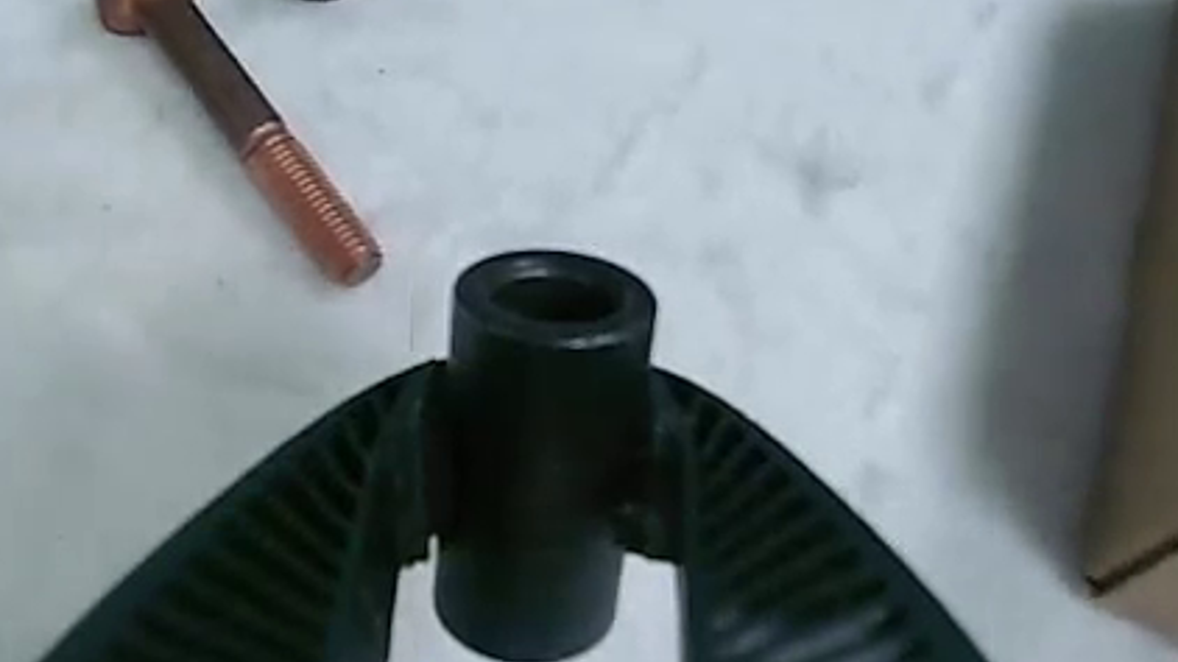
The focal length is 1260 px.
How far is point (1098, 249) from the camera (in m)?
0.229
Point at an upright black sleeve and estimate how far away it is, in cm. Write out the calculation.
Position in the image: (542, 448)
Edges: (531, 254), (564, 657)
Size in pixels = √((564 − 531)² + (657 − 254)²) = 404 px
Real size ≈ 4.1 cm
Distance = focal length × real size / size in pixels = 1260 × 4.1 / 404 = 12.8 cm
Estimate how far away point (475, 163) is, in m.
0.222
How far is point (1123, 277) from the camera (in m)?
0.227
